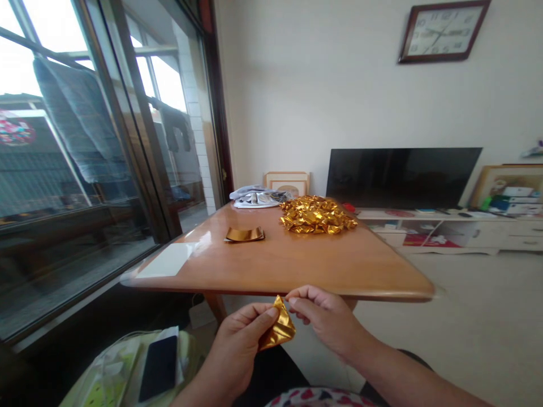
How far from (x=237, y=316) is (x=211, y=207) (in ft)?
5.826

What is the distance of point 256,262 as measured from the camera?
53.3 centimetres

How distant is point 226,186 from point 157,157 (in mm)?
915

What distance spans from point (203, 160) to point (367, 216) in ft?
5.630

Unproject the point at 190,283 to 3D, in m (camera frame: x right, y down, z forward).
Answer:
(-0.213, 0.280, 0.469)

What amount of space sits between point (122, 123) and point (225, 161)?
2.991ft

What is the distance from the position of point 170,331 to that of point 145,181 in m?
0.833

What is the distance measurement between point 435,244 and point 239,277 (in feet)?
7.122

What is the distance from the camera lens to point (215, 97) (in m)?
1.485

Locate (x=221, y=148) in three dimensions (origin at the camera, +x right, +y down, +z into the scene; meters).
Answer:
(-0.442, -0.649, 1.636)

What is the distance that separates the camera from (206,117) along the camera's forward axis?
62.37 inches

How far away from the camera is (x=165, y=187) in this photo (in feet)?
3.114

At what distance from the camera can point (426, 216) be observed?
171.5 cm

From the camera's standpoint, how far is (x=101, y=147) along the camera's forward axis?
61.12 inches

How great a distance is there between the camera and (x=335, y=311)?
241mm

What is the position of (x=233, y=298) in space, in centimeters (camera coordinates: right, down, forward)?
(-18.5, 61.8, 86.3)

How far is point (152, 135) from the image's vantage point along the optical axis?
0.838 metres

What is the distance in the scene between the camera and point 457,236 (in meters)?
1.802
